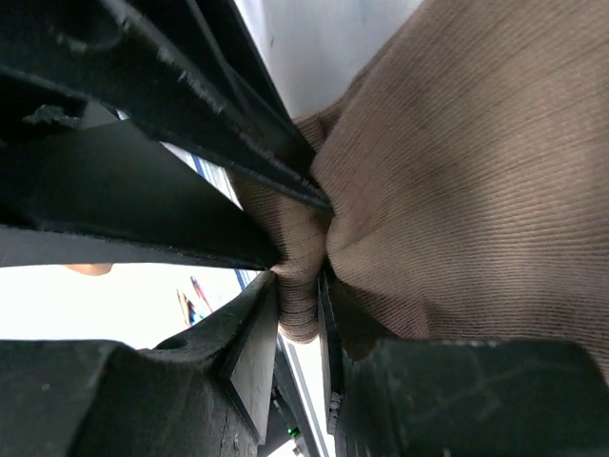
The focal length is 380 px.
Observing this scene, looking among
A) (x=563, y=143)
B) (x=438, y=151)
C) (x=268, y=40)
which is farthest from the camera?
(x=268, y=40)

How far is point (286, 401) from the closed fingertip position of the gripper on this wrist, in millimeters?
271

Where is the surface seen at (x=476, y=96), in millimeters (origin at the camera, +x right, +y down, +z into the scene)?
(31, -25, 71)

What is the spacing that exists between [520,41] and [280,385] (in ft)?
1.185

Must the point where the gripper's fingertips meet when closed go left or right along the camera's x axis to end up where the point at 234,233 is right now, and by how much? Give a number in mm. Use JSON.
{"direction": "left", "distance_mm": 20}

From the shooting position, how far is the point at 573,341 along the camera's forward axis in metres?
0.075

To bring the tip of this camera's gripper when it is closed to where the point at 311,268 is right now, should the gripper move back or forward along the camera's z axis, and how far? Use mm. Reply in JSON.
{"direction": "back", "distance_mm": 19}

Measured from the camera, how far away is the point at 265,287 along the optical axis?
120mm

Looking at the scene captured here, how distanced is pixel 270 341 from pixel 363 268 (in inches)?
1.65

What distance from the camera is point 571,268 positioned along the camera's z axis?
0.069 meters

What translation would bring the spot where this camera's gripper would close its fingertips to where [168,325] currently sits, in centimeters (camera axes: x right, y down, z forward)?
(-33.1, 21.2, 72.6)

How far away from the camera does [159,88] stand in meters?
0.063

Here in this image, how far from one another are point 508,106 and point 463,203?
0.076ft

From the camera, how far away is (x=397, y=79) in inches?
3.19

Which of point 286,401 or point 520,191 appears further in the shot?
point 286,401

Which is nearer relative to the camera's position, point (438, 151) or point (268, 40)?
point (438, 151)

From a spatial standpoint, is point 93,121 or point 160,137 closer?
point 160,137

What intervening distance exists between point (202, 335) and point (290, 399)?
31.8 cm

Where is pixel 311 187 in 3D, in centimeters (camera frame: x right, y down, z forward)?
(0.0, -1.0, 9.9)

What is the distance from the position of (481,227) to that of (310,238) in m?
0.058

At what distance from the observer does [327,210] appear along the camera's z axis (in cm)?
10.8

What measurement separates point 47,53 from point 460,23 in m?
0.066

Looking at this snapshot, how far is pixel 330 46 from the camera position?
0.342 ft

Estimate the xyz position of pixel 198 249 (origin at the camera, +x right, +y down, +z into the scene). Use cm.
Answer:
(-3.2, 0.6, 10.4)

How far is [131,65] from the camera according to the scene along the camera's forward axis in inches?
2.28

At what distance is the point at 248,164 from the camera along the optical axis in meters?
0.084

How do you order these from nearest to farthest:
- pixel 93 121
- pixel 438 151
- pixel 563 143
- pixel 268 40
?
pixel 563 143
pixel 438 151
pixel 93 121
pixel 268 40
